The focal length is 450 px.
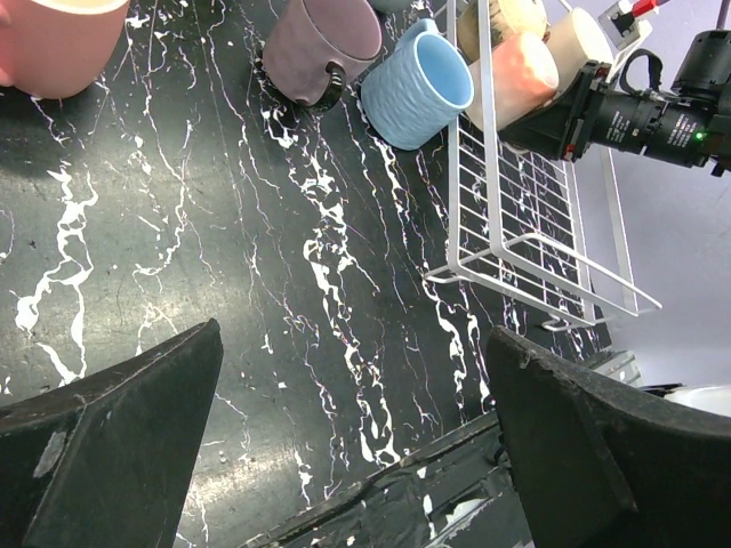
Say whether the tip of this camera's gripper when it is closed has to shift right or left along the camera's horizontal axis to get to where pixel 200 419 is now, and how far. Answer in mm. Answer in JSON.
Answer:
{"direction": "left", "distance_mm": 44}

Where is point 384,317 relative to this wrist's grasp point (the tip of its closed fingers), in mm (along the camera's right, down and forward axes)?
(28, 21, 293)

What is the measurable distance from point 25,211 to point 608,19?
1.736 feet

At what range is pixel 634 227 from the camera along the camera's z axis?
0.708 m

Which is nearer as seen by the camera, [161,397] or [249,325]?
[161,397]

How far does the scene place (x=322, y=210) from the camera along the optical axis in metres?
0.430

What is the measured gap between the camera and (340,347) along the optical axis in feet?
1.316

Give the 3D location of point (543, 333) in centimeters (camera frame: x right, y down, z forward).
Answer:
(25.3, 7.7, 60.7)

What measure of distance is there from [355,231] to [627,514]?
38.9 cm

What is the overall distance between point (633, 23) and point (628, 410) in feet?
1.627

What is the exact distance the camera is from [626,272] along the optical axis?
0.570m

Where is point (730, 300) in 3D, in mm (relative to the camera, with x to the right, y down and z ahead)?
(535, 34, 634)

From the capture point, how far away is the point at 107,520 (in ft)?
0.273

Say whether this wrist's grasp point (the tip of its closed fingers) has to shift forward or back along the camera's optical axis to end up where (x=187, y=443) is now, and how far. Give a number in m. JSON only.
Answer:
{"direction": "back", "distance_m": 0.029}

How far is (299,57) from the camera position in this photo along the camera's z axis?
39.1 cm

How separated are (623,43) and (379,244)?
0.316 m

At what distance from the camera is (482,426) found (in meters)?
0.488

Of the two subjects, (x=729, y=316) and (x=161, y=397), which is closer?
(x=161, y=397)

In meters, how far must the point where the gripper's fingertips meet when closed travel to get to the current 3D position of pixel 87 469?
0.087

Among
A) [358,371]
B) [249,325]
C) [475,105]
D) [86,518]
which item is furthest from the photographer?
[475,105]

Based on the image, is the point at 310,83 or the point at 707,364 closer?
the point at 310,83

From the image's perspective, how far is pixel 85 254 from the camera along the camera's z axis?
297 millimetres

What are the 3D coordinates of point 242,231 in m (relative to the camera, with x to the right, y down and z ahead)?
(-0.095, -0.038, 0.373)

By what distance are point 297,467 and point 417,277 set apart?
0.756ft

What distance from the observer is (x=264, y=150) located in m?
0.408

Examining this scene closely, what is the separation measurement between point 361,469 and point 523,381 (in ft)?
0.996

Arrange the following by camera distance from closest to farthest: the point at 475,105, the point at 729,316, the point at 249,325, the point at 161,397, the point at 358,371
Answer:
the point at 161,397 < the point at 249,325 < the point at 358,371 < the point at 475,105 < the point at 729,316
